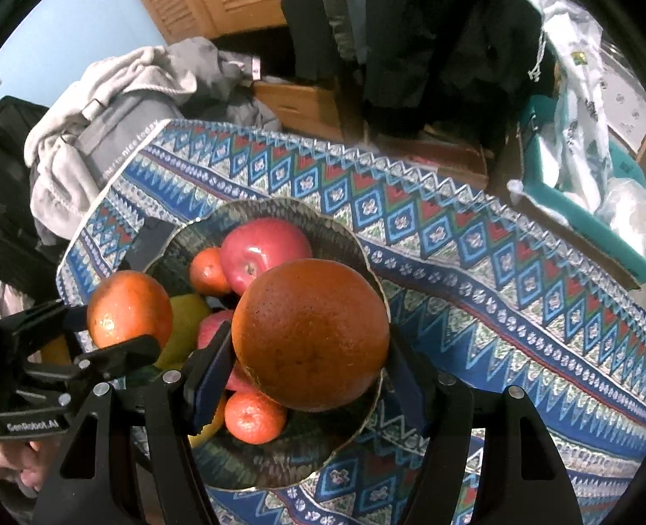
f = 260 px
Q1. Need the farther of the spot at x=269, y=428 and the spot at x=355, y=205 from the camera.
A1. the spot at x=355, y=205

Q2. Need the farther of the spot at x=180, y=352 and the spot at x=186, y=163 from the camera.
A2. the spot at x=186, y=163

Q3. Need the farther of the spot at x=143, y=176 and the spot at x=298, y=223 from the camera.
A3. the spot at x=143, y=176

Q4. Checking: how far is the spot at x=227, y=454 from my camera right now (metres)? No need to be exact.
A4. 0.17 m

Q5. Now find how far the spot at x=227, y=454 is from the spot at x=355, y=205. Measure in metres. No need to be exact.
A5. 0.26 m

